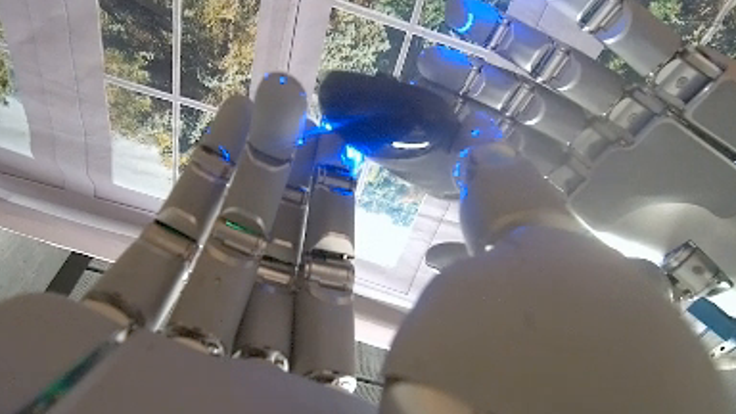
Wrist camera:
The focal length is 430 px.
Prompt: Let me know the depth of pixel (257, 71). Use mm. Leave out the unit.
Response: 662

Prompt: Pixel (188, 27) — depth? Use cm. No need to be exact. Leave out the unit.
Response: 63

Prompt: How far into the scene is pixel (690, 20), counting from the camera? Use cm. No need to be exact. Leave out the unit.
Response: 64

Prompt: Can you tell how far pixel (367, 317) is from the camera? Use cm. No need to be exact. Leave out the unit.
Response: 89

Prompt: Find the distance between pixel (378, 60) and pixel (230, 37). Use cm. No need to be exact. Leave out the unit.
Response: 22

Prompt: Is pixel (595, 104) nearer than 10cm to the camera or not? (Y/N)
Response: N

